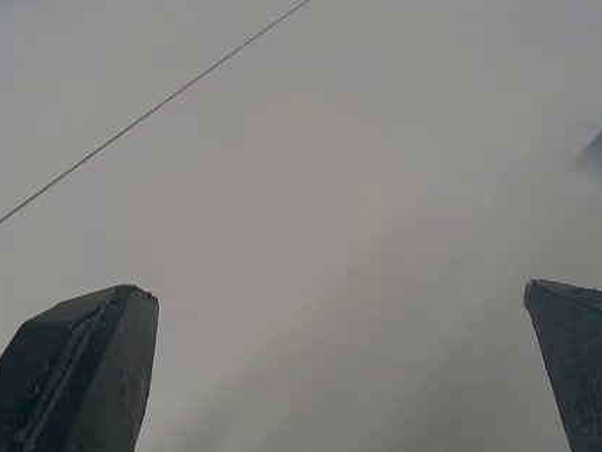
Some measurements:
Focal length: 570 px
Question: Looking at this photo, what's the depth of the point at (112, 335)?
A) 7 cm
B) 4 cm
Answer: A) 7 cm

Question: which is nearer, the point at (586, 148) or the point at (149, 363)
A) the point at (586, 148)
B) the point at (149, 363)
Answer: B) the point at (149, 363)

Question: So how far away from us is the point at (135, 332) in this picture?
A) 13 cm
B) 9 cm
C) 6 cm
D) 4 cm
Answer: B) 9 cm

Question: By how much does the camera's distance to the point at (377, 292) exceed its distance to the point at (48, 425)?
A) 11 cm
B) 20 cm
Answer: A) 11 cm

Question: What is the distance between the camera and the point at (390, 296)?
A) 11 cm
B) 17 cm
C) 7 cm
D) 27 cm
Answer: B) 17 cm

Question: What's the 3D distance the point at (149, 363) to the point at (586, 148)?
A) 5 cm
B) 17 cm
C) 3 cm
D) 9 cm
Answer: B) 17 cm

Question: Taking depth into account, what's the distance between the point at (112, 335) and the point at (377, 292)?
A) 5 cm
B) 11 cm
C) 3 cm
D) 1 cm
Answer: B) 11 cm

